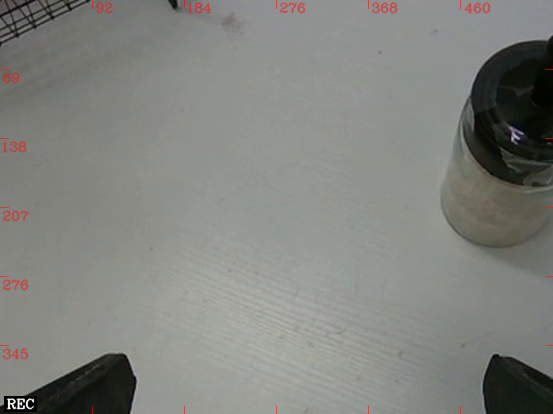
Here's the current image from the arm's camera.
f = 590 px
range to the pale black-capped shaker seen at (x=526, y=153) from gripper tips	156 millimeters
